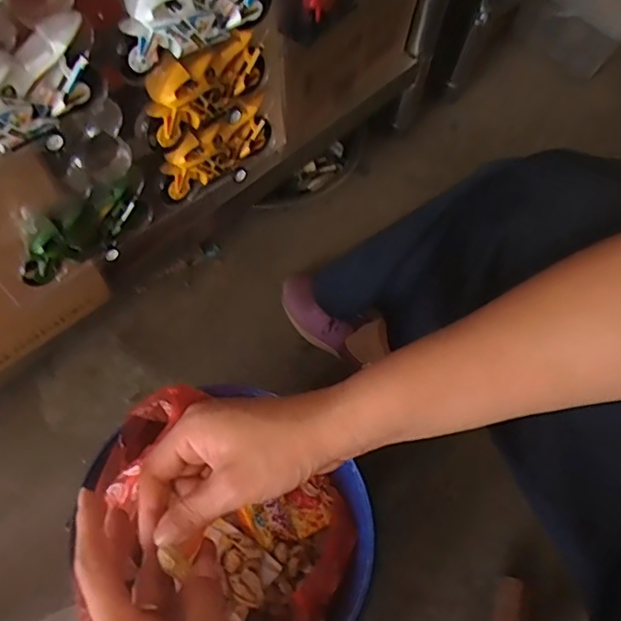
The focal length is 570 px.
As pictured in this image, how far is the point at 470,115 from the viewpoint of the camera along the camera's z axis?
1057 mm

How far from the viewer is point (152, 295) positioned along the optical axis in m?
0.846

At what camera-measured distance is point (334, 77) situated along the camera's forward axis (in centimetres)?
72.7

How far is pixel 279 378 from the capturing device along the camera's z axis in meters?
0.824

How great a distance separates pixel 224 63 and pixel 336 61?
331 mm

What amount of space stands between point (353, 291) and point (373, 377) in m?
0.257

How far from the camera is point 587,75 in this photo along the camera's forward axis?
3.520 feet

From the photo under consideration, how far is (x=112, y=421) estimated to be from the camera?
76.2cm

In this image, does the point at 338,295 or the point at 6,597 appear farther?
the point at 6,597

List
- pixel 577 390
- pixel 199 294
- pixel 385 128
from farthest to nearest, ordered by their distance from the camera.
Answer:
pixel 385 128, pixel 199 294, pixel 577 390

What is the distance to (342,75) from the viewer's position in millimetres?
743

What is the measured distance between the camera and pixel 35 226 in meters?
0.398

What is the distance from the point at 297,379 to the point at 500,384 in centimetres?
53.7

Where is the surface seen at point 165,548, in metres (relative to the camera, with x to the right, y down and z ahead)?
(-0.079, 0.130, 0.300)

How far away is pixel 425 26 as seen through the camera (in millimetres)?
817

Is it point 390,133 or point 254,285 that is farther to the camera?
point 390,133

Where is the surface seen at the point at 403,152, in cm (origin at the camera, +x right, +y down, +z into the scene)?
(14.8, -25.6, 97.1)

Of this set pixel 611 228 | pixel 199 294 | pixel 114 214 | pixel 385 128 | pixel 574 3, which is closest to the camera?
pixel 611 228

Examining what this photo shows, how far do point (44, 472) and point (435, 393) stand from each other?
2.050 feet

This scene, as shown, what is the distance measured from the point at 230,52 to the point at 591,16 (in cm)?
98.6

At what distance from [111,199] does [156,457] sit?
0.696 feet

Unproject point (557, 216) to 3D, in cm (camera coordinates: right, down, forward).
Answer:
(14.0, -5.3, 34.5)

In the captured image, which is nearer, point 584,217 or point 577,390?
point 577,390
